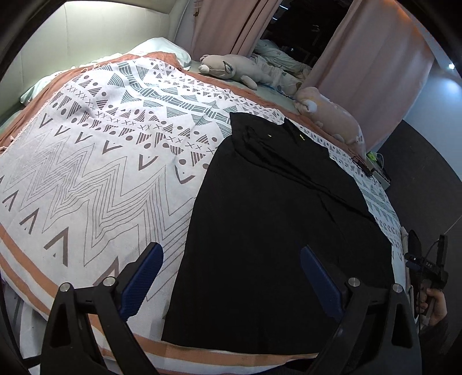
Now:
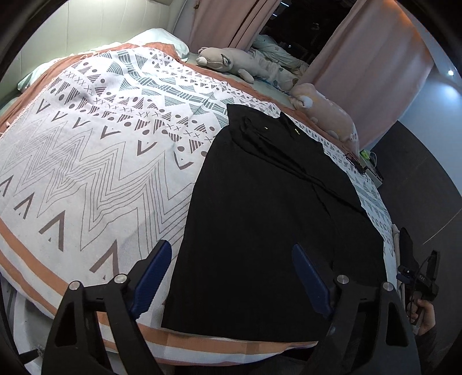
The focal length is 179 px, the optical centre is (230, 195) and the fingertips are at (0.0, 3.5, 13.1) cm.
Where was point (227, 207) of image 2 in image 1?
[228, 221]
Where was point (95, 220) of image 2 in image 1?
[97, 237]
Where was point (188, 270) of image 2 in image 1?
[188, 284]
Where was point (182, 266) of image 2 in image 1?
[182, 281]
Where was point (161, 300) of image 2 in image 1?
[161, 314]
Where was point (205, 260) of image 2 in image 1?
[205, 275]
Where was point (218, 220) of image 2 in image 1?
[219, 235]
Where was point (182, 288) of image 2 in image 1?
[183, 302]
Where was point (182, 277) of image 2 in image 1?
[183, 292]
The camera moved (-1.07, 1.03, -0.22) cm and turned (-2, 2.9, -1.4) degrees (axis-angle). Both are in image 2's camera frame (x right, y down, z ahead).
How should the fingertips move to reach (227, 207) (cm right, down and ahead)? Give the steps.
Match in image 1: (228, 221)
Lens distortion: small
With the camera's turn undone = (228, 221) rotated by (2, -2.9, 1.4) degrees = (218, 215)
Parallax in x = 218 - 227 = -9 px, too small to triangulate
Depth: about 23.6 cm
Right of the camera = (x - centre x) * depth / focal length = (227 - 230) * 23.6 / 179 = -0.4 cm
Down from the camera = (y - centre y) * depth / focal length = (207 - 195) * 23.6 / 179 = 1.6 cm
Offset = (right, down, depth) - fingertips = (-0.4, 1.6, 23.6) - (0.0, 3.5, 13.1) = (-0.4, -1.9, 10.5) cm
Between the fingers? no
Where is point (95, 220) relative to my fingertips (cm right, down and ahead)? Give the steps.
Match in image 1: (97, 237)
Lens distortion: too large to triangulate
Depth: about 14.9 cm
Right of the camera: about -14.3 cm
Down from the camera: about 2.6 cm
Offset = (right, down, depth) - fingertips = (-14.3, 2.6, 14.9) - (0.0, 3.5, 13.1) = (-14.3, -0.9, 1.8) cm
Between the fingers? no
